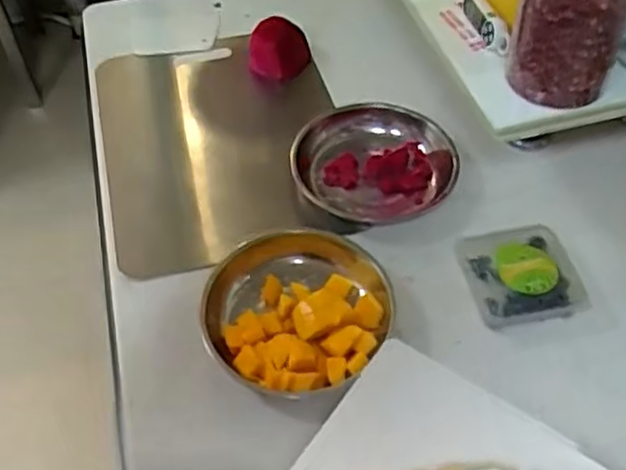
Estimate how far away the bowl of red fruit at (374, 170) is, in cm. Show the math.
Edge pixels: (289, 163), (460, 163)
True span ≈ 19.8 cm
Span in the image = 460 - 289 = 171 px
Focal length ≈ 710 px
Depth = focal length · true span / span in the image = 710 · 19.8 / 171 = 82.2 cm
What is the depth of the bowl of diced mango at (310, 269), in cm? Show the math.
Edge pixels: (199, 313), (395, 313)
True span ≈ 19.6 cm
Span in the image = 395 - 199 = 196 px
Depth = focal length · true span / span in the image = 710 · 19.6 / 196 = 71.0 cm
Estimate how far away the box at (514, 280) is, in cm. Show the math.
Edge pixels: (469, 289), (575, 267)
True span ≈ 10.9 cm
Span in the image = √((575 - 469)² + (289 - 267)²) = 108 px
Depth = focal length · true span / span in the image = 710 · 10.9 / 108 = 71.7 cm
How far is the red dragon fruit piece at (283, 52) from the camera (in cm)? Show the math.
Edge pixels: (280, 15), (280, 82)
True span ≈ 9.0 cm
Span in the image = 82 - 15 = 67 px
Depth = focal length · true span / span in the image = 710 · 9.0 / 67 = 95.4 cm
